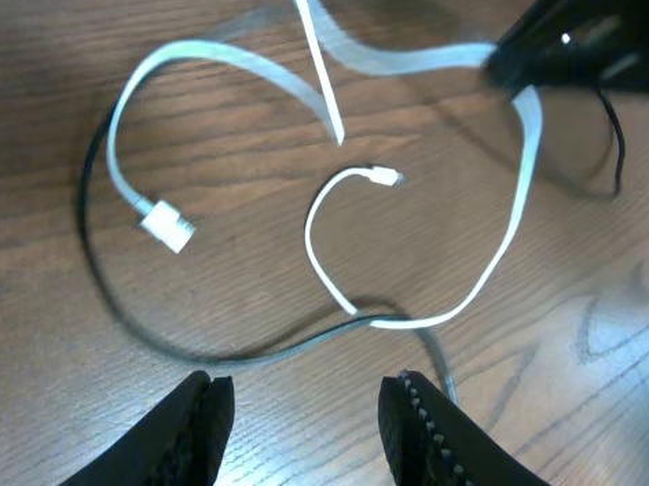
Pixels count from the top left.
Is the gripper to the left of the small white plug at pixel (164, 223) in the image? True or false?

False.

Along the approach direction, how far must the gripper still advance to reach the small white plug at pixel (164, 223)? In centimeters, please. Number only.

15.4

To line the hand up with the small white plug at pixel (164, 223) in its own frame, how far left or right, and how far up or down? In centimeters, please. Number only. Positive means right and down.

-7.8, 2.8

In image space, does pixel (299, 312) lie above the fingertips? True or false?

True.

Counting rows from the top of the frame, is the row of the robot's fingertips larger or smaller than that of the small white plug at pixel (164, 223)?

Larger.

